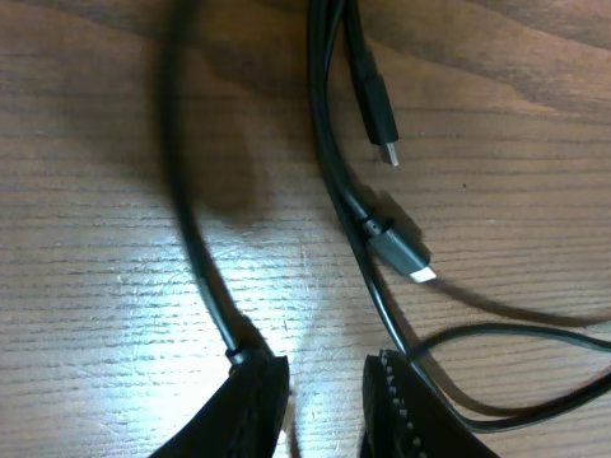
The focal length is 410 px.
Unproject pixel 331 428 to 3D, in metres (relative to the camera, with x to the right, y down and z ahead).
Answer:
(0.010, 0.077, 0.158)

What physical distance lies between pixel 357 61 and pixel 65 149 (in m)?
0.081

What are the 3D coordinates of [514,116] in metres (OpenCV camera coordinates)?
(0.067, -0.036, 0.129)

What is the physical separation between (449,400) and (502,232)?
0.239 ft

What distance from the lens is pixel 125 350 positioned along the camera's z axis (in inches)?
5.20

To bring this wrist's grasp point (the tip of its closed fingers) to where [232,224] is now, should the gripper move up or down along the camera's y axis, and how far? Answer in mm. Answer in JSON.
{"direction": "up", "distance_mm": 35}

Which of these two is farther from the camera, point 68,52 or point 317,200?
point 317,200

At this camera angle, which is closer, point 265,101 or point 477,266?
point 265,101

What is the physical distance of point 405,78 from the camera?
0.119 metres

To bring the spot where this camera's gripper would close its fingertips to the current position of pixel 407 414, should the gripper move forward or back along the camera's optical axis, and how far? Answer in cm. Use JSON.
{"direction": "back", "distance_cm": 3.0}

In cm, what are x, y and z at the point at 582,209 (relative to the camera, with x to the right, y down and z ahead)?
(10.2, -0.7, 14.6)

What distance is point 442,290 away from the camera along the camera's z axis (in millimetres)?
146

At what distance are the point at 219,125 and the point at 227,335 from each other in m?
0.067

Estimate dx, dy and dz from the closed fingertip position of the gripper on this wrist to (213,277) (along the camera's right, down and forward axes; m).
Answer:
(-0.032, -0.019, 0.034)

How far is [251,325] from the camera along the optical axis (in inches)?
5.40

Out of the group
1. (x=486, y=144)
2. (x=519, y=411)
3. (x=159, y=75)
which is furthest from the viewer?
(x=519, y=411)

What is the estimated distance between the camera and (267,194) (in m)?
0.124

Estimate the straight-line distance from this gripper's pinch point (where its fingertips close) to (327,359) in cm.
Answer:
5.4

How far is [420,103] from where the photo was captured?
0.122m

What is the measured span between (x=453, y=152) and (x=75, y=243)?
11.6cm

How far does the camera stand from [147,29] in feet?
0.343

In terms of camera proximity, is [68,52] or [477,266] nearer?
[68,52]

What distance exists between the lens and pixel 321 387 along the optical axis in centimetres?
15.1

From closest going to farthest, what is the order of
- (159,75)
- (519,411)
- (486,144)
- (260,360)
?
(260,360) → (159,75) → (486,144) → (519,411)

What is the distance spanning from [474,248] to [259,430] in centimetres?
9.7

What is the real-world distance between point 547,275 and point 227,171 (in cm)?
12.4

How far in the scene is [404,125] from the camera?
0.406 ft
